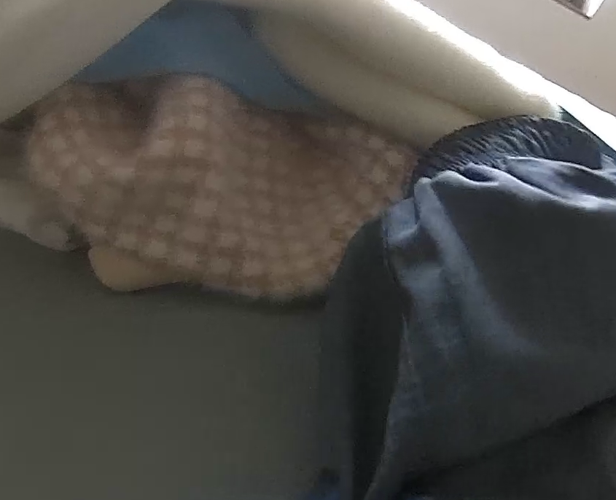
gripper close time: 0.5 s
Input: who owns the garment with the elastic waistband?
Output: can't tell from a photo
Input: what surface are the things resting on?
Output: a plain grey-green surface
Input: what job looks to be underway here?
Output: probably handling or sorting clothes
Input: hey which is further back, the blue cloth at (x=197, y=47) or the grey-green sheet at (x=1, y=368)
Use a full sentence.
Output: Between the grey-green sheet at (x=1, y=368) and the blue cloth at (x=197, y=47), the one that lies farther from the camera is the blue cloth.
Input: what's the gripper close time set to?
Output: The gripper close time is 0.5 s.
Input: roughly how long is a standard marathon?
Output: about 42.2 km
Input: Next: depth of point (x=100, y=75) minus depth of the cream blanket at (x=73, y=4). A rough figure will do. Use a full sentence.
Output: With the cream blanket at (x=73, y=4) set to zero depth, point (x=100, y=75) sits at 4 cm.
Input: How far away does point (x=278, y=245) sit from the point where this was shot? A rough figure will do. Use a full sentence.
Output: The camera is separated from point (x=278, y=245) by 24 cm.
